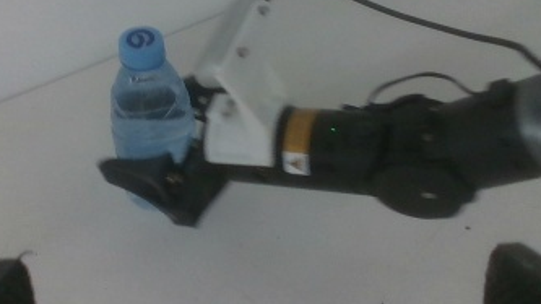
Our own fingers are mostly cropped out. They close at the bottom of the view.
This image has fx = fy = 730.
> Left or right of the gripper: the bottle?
left
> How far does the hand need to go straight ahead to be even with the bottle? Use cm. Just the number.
36.9
